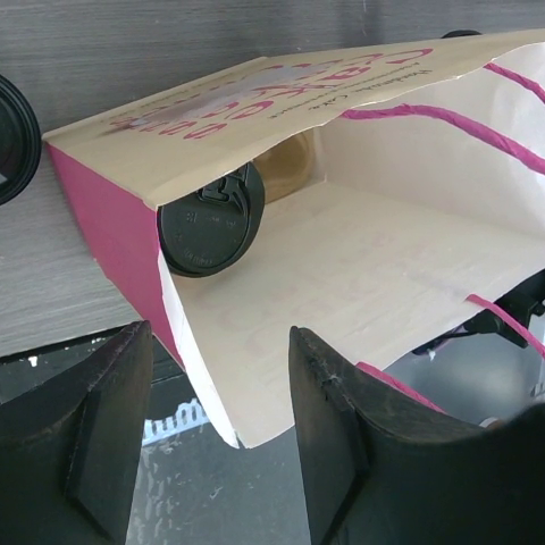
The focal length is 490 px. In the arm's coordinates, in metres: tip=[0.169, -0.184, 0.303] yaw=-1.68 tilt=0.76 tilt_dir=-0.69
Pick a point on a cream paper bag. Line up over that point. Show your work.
Cream paper bag: pixel (422, 224)
Where the gripper would land: (184, 309)
Offset right in the image ≈ 0.187 m
Offset up in the image ≈ 0.007 m
Image right, in the arm's axes = (cos(yaw), sin(yaw)) = (cos(-1.68), sin(-1.68)) = (-0.109, -0.994)
Image up, in the arm's axes = (-sin(yaw), cos(yaw)) = (0.994, -0.109)
Move = offset right * image right + offset up * image up = 0.187 * (-0.109, -0.994) + 0.007 * (0.994, -0.109) = (-0.013, -0.187) m
Target = tip + move = (0.169, -0.184) + (-0.013, -0.187) = (0.156, -0.371) m
Distance to move = sqrt((-0.013)^2 + (-0.187)^2) = 0.187 m
Lined up already (within 0.02 m)? 0.187 >= 0.02, so no
